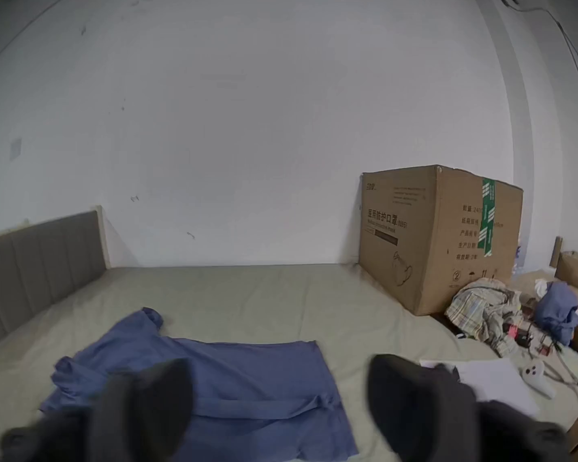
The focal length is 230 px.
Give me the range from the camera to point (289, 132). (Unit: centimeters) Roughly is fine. That's 110 centimetres.
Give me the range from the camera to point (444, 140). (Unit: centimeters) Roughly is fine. That's 112 centimetres.
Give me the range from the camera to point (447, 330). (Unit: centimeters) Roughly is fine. That's 55 centimetres.
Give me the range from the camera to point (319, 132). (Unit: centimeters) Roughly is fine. That's 111 centimetres.
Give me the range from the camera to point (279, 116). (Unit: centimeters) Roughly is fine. That's 109 centimetres.
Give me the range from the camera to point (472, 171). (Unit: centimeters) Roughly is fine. That's 116 centimetres.
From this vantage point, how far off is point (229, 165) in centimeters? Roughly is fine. About 111 centimetres from the camera.
